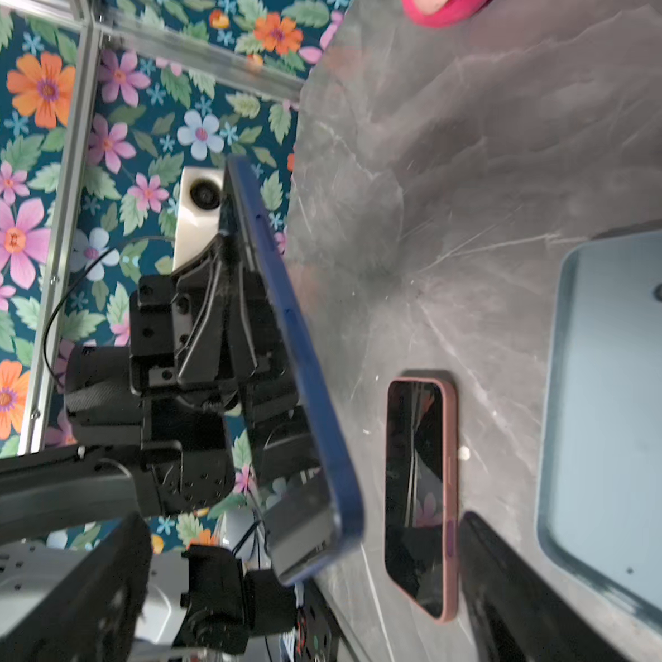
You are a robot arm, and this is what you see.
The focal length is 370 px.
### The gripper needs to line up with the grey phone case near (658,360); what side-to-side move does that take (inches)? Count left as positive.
-6.2

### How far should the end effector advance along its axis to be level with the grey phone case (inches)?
2.8

